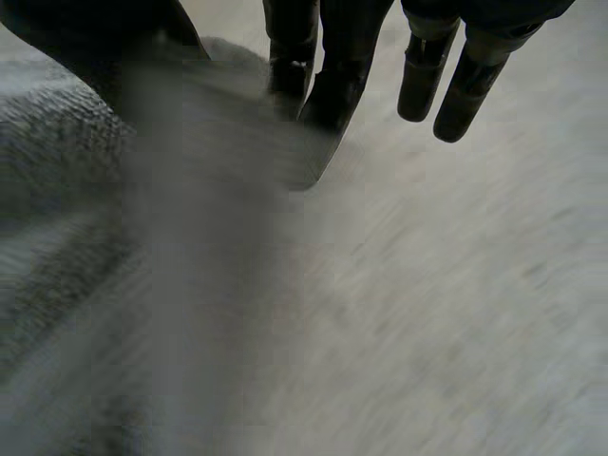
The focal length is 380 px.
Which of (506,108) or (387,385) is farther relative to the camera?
(506,108)

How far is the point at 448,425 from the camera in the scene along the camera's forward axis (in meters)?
0.491

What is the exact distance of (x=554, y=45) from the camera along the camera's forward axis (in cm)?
71.8

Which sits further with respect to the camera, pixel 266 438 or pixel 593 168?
pixel 593 168

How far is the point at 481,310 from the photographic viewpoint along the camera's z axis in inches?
21.30

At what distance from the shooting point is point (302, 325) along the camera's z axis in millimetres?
522

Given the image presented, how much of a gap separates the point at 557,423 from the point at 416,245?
0.981ft

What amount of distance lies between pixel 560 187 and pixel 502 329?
10.42 inches

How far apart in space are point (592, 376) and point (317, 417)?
392 millimetres

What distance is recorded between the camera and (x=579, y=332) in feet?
1.764

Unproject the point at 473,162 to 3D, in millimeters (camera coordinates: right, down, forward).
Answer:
(288, -103, 620)

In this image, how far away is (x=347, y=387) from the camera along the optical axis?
50.0cm

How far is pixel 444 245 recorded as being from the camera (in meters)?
0.570

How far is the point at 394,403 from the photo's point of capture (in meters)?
0.496

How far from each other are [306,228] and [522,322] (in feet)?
1.126

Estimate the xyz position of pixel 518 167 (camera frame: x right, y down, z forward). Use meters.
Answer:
(0.363, -0.096, 0.621)

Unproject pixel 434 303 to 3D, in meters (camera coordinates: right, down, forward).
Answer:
(0.194, 0.114, 0.542)

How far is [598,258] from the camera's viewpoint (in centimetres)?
57.7

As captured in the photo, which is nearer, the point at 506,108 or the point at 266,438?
the point at 266,438

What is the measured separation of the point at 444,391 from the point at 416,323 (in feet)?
0.313

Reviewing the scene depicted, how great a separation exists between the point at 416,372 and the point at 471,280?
0.159m
